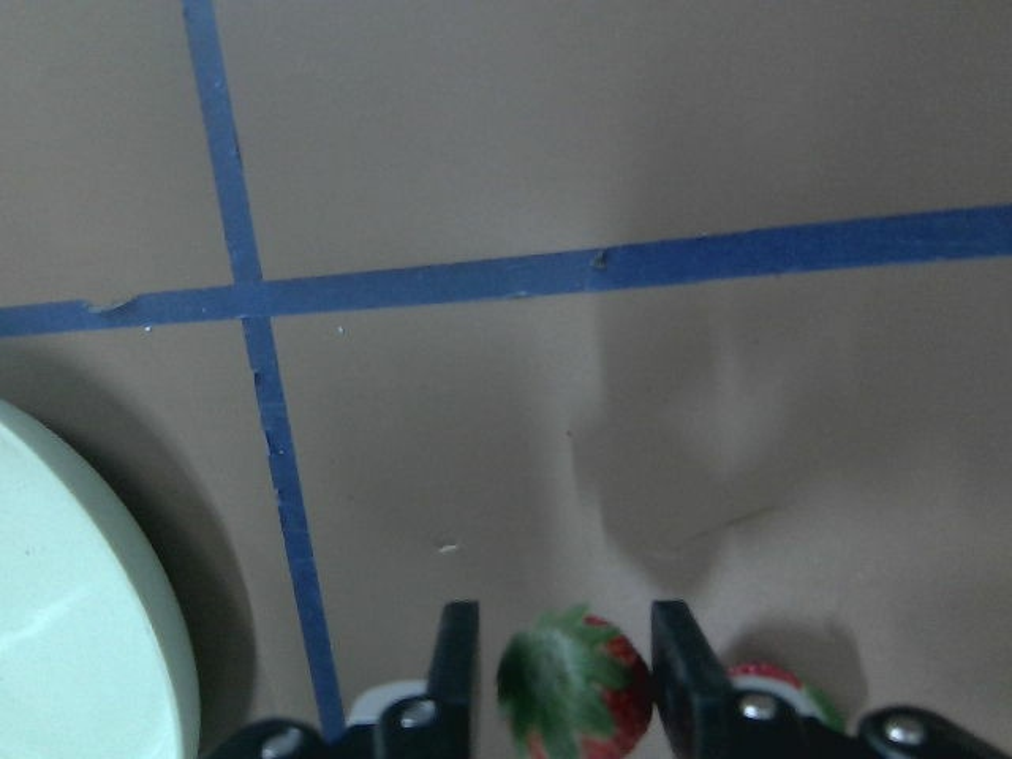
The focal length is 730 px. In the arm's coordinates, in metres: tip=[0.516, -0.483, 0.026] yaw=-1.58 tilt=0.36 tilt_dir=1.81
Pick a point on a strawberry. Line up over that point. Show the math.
Strawberry: pixel (571, 679)
Going straight down, the gripper lands at: (564, 646)
Offset right in the picture ≈ 0.007 m
Offset up in the picture ≈ 0.005 m, ignoring height (the point only appears below the landing spot because of the viewpoint)
Picture right, in the arm's axes = (cos(yaw), sin(yaw)) = (cos(-1.58), sin(-1.58)) = (-0.009, -1.000)
Picture up, in the arm's axes = (-sin(yaw), cos(yaw)) = (1.000, -0.009)
Move = offset right * picture right + offset up * picture up = 0.007 * (-0.009, -1.000) + 0.005 * (1.000, -0.009) = (0.005, -0.007) m
Target = tip + move = (0.516, -0.483) + (0.005, -0.007) = (0.521, -0.490) m
Length of the move = sqrt(0.005^2 + (-0.007)^2) = 0.009 m
Lined up before moving (within 0.02 m)? 0.009 < 0.02, so yes
